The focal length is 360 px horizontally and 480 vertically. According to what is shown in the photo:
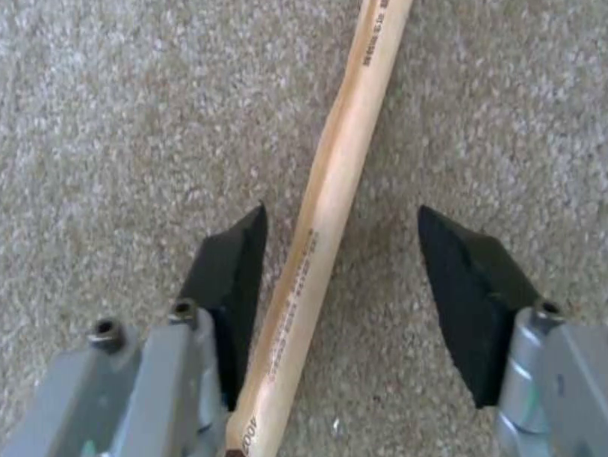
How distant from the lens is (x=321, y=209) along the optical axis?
130mm

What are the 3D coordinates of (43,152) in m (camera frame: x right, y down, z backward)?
(-0.110, -0.024, -0.155)

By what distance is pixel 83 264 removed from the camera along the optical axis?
15.1 cm

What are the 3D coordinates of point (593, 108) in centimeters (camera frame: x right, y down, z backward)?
(10.5, -3.3, -12.9)

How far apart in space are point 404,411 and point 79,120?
0.16m

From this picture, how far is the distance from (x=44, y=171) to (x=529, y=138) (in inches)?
7.66

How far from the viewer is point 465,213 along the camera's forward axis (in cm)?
13.3

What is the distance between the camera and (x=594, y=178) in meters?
0.13

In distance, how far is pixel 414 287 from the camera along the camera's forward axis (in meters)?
0.13

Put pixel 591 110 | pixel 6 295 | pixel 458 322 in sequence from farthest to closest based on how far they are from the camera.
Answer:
1. pixel 6 295
2. pixel 591 110
3. pixel 458 322

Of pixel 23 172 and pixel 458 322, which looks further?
pixel 23 172

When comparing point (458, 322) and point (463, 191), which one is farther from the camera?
point (463, 191)

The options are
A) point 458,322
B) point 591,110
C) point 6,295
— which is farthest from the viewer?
point 6,295

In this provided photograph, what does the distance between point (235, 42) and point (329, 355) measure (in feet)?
0.33

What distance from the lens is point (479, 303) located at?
85 millimetres

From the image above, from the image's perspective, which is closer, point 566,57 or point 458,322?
point 458,322

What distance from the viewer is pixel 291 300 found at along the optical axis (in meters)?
0.13

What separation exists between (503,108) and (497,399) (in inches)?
3.34

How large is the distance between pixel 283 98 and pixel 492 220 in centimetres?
8.6

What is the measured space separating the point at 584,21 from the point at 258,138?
4.96 inches

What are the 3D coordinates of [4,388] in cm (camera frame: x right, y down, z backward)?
(-12.5, 5.0, -15.3)

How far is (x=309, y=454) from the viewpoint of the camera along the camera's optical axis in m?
0.14

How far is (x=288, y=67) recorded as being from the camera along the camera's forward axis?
0.14 meters
